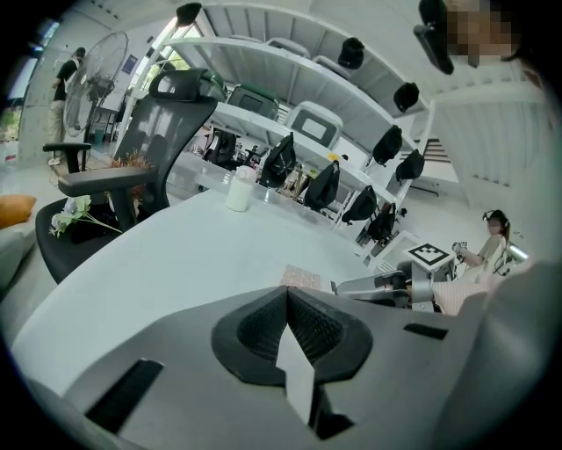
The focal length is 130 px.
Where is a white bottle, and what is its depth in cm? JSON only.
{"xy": [239, 190], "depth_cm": 37.2}
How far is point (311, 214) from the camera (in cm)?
105.5
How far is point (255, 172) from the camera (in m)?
0.38
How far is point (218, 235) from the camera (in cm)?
25.0
